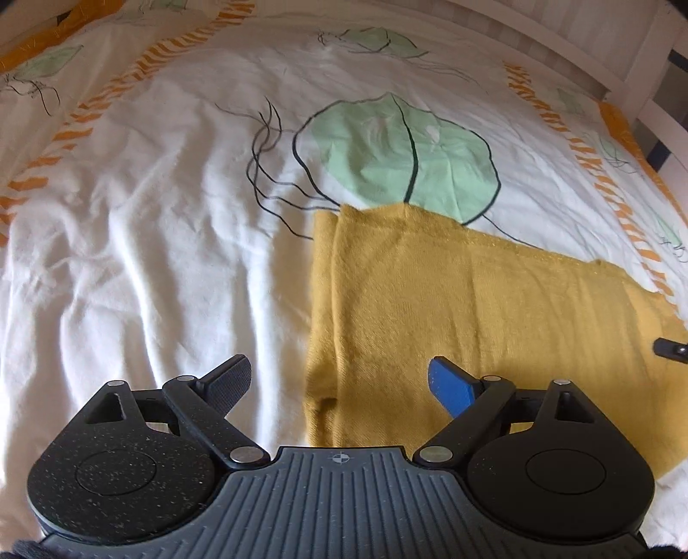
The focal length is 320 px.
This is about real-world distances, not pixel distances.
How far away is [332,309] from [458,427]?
11.8cm

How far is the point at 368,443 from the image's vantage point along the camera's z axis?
146mm

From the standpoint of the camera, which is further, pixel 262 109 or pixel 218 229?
pixel 262 109

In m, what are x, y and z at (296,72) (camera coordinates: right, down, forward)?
(-0.066, -0.321, 0.398)

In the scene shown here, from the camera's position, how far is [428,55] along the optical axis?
566 mm

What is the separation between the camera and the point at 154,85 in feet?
1.05

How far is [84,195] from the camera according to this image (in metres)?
0.20

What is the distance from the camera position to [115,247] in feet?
0.59

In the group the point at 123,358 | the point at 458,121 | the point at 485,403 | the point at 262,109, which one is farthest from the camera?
the point at 458,121

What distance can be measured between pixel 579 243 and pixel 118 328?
41.7 cm

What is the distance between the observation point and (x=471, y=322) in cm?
19.1

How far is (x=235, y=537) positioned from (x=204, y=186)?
0.24 metres

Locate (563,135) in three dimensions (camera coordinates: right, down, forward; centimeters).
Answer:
(46.2, -31.4, 48.9)

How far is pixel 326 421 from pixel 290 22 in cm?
86.9

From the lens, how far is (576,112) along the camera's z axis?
633 mm

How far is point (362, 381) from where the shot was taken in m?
0.16

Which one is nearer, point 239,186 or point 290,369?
point 290,369

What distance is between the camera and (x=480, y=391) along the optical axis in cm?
9.6

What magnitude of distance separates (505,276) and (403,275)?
0.287 ft

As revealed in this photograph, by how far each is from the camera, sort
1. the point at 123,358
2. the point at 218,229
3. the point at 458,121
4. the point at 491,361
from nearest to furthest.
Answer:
the point at 123,358
the point at 491,361
the point at 218,229
the point at 458,121

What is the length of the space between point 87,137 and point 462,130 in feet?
1.49

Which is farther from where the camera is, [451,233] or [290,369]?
[451,233]

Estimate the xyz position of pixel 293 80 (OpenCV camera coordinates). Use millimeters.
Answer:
(-67, -292, 381)
